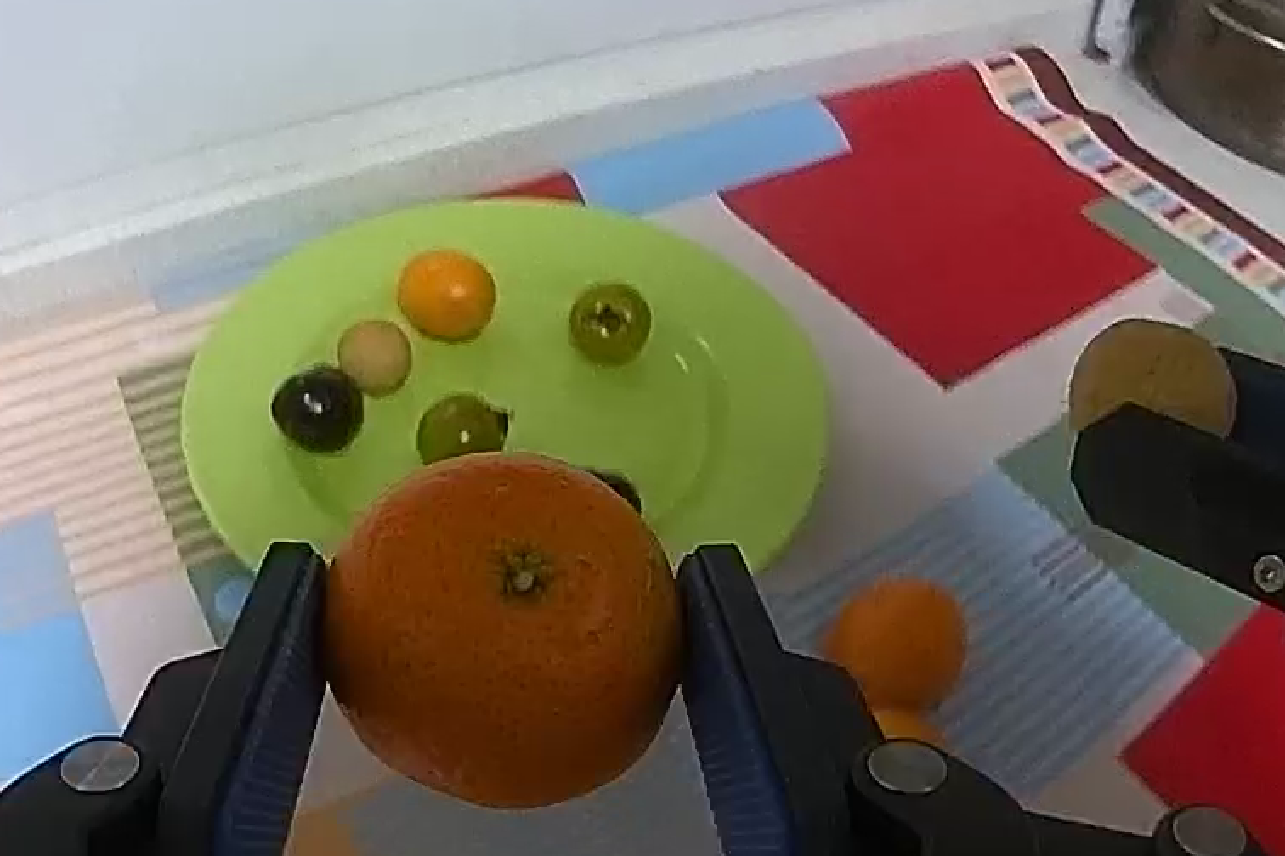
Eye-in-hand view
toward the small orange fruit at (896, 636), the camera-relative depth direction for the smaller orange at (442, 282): closer
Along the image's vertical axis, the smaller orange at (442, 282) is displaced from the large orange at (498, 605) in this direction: up.
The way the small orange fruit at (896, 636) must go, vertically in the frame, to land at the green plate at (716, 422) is up.
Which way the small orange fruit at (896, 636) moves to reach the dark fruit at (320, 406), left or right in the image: left.
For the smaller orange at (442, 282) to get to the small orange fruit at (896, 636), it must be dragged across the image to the right.
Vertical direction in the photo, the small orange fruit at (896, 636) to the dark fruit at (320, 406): up.
